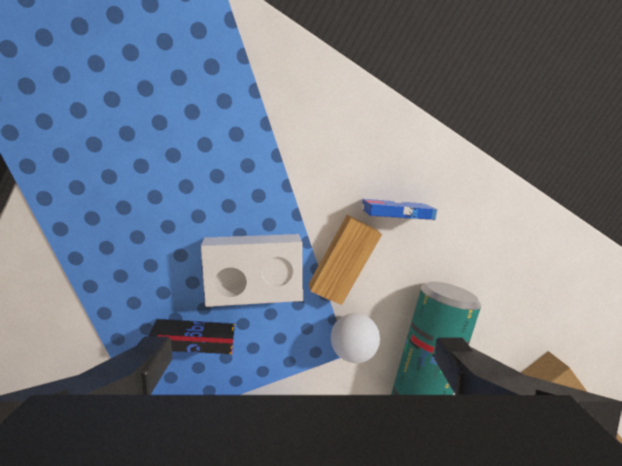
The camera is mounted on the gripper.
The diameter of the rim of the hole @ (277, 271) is 3 cm.
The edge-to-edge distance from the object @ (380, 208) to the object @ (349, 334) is 9 cm.
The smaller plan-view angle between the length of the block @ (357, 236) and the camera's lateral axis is 62 degrees.
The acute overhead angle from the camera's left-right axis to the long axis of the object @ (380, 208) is 6 degrees.
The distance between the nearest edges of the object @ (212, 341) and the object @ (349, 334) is 9 cm.
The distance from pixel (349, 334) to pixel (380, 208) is 11 cm.
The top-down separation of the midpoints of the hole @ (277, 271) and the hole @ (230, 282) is 4 cm.
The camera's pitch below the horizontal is 73 degrees.
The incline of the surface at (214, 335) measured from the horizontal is 90 degrees.
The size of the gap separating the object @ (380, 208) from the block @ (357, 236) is 1 cm.
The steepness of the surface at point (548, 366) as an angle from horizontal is 90 degrees.
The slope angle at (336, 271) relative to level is 0 degrees.
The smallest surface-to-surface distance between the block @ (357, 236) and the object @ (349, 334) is 1 cm.
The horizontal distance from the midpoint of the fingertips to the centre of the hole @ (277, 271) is 4 cm.
